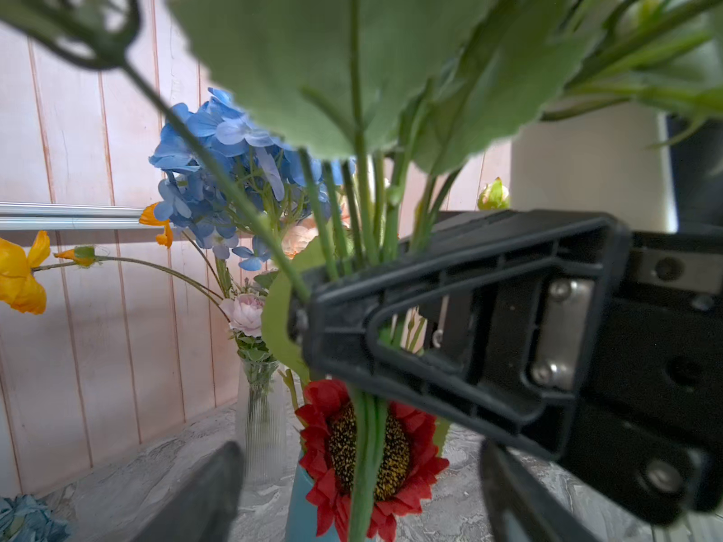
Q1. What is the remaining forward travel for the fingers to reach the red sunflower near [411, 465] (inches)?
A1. 2.2 inches

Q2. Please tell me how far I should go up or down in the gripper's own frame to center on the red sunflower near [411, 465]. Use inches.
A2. Down: 3.6 inches

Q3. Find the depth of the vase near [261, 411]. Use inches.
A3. 18.6 inches

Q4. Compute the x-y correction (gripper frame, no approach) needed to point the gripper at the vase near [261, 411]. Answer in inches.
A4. Left: 5.8 inches, down: 11.6 inches

